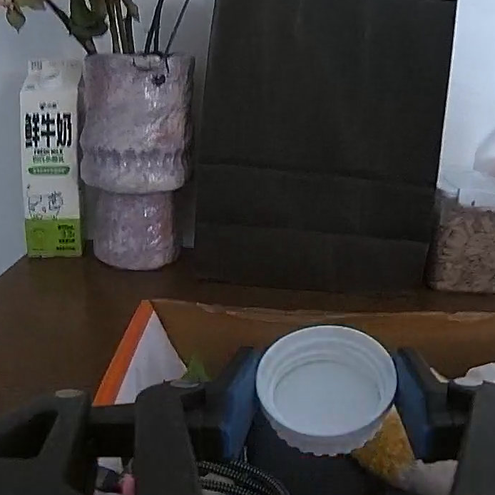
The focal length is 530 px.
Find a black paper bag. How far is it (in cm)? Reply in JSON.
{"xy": [327, 85], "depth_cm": 53.9}
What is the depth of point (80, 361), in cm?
40.5
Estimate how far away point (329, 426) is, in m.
0.131
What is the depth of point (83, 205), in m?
0.601
